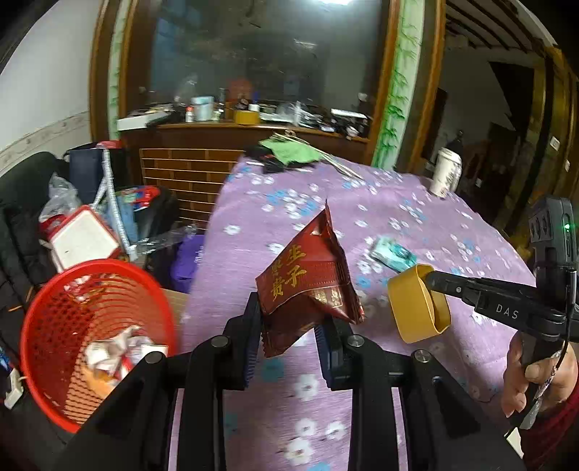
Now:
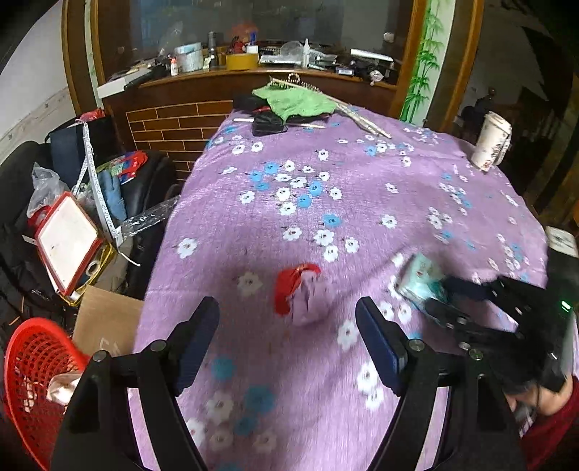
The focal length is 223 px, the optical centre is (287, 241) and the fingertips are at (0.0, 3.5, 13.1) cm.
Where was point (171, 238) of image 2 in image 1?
[218, 226]
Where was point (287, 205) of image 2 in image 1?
[294, 213]
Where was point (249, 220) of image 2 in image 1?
[271, 219]
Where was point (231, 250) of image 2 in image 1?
[263, 233]
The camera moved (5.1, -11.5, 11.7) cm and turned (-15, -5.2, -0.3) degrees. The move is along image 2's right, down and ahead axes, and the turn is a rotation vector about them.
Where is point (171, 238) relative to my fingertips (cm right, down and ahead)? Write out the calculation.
Same point in image 1: (218, 226)
Lens distortion: large, but it has little effect on this depth
Without the rotation = (218, 226) rotated by (15, 5.2, 0.3) degrees = (237, 166)
Shift in y = 166 − 238 = -72 px
Pixels from centre = 166 − 241 = -75 px
Depth = (focal length × move down − pixels from centre × move ahead) ÷ shift = (223 × (-11.5) − (-75) × 11.7) ÷ (-72) = (-2564.5 − (-877.5)) ÷ (-72) = -1687 ÷ (-72) = 23.4 cm
Right of the camera ≈ -13.5 cm
Down from the camera ≈ -0.3 cm
From the fingertips = (right, down, depth) − fingertips = (-13.5, -0.3, 23.4) − (0.0, 3.5, 13.1) = (-13.5, -3.8, 10.3) cm
Between the fingers? no
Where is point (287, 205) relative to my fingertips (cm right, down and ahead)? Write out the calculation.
Same point in image 1: (294, 213)
Lens distortion: small
Without the rotation = (294, 213) rotated by (15, 5.2, 0.3) degrees = (316, 150)
Shift in y = 150 − 205 = -55 px
Pixels from centre = 150 − 241 = -91 px
Depth = (focal length × move down − pixels from centre × move ahead) ÷ shift = (223 × (-11.5) − (-91) × 11.7) ÷ (-55) = (-2564.5 − (-1064.7)) ÷ (-55) = -1499.8 ÷ (-55) = 27.3 cm
Right of the camera = (x − centre x) × depth ÷ focal length = (287 − 287) × 27.3 ÷ 223 = 0.0 cm
Down from the camera = (y − centre y) × depth ÷ focal length = (205 − 241) × 27.3 ÷ 223 = -4.4 cm
From the fingertips = (right, down, depth) − fingertips = (0.0, -4.4, 27.3) − (0.0, 3.5, 13.1) = (0.0, -7.9, 14.2) cm
Between the fingers? no
